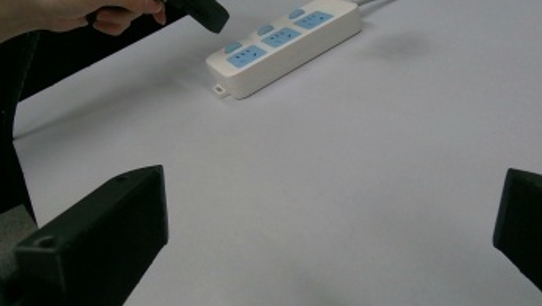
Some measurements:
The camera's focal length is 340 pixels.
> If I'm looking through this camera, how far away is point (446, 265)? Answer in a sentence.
Looking through the camera, point (446, 265) is about 16.6 cm away.
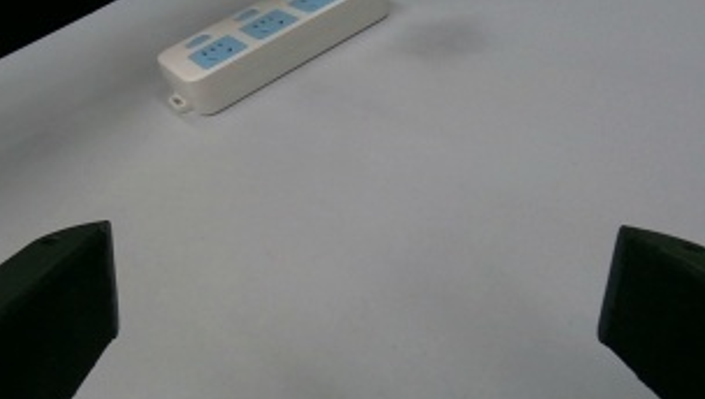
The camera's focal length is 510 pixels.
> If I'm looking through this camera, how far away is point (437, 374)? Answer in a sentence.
Looking through the camera, point (437, 374) is about 18.0 cm away.
